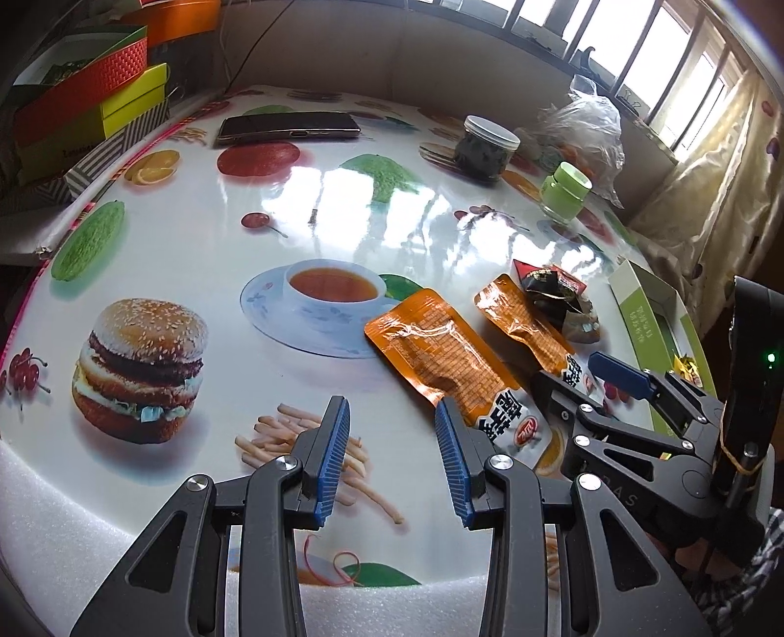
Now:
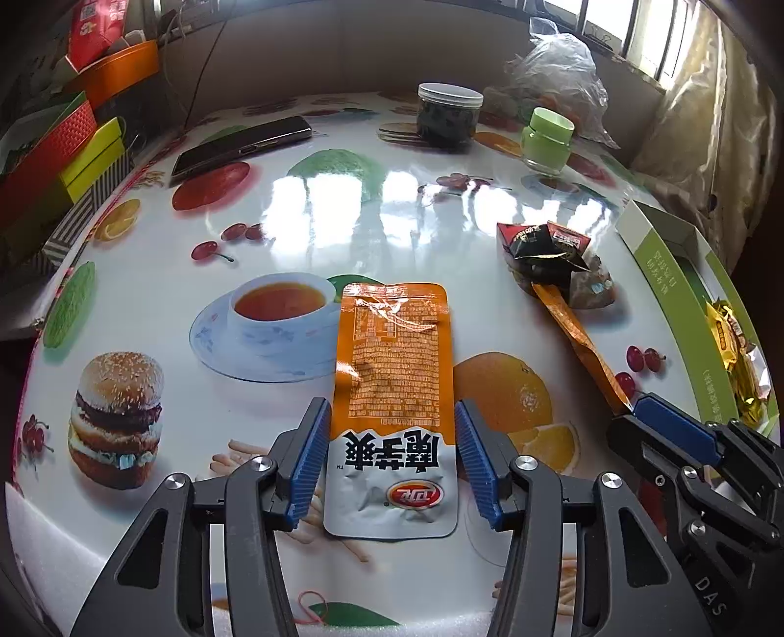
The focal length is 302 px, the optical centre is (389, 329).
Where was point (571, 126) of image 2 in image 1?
[589, 184]
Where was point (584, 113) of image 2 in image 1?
[599, 171]
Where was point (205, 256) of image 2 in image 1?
[257, 225]
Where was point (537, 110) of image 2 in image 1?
[563, 165]
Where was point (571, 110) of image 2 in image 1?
[587, 165]
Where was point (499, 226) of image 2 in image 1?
[515, 261]
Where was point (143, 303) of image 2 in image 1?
[184, 255]
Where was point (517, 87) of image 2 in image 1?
[545, 135]
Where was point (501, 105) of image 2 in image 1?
[527, 147]
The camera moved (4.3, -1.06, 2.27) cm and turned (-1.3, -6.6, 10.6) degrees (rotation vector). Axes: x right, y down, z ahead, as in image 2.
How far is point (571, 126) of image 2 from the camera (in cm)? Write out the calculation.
Match in image 1: (589, 184)
Lens distortion: too large to triangulate
Depth ≈ 22.0 cm
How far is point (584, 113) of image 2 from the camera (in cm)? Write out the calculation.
Match in image 1: (599, 171)
Lens distortion: too large to triangulate
Depth ≈ 30.7 cm
